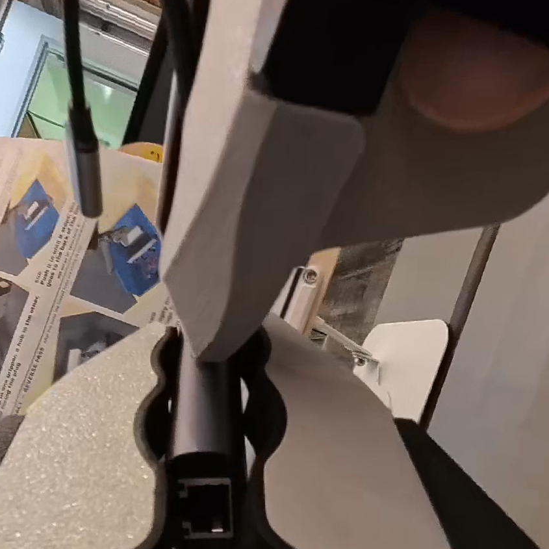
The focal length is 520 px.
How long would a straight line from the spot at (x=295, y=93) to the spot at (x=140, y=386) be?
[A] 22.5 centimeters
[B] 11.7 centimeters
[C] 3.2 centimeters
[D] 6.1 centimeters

[D]

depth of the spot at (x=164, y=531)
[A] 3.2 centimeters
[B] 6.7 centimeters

[B]

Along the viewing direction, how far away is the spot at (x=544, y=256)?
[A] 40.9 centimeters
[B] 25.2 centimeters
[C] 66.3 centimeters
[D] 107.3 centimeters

[A]

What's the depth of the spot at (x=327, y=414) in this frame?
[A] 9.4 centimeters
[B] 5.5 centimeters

[A]

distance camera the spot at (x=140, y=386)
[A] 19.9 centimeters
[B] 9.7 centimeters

[B]

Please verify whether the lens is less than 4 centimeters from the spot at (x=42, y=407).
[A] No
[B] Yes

[A]

